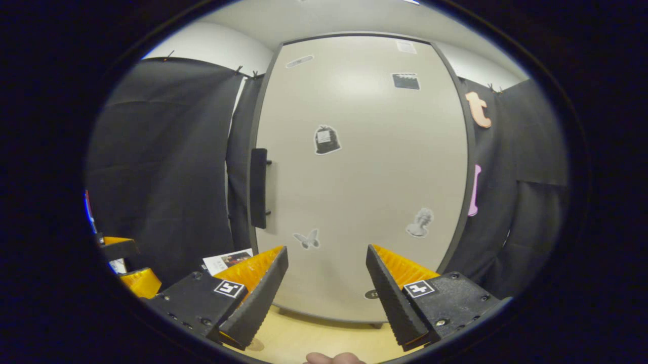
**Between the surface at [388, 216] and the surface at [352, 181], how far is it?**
8.0 cm

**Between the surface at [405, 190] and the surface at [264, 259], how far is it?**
20.3 cm

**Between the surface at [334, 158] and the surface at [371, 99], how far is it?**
12.4 cm

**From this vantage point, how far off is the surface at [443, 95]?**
17.4 cm

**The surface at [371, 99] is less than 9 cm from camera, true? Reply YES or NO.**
NO

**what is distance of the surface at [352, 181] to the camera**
23.5 cm

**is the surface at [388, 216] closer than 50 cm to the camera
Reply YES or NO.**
YES

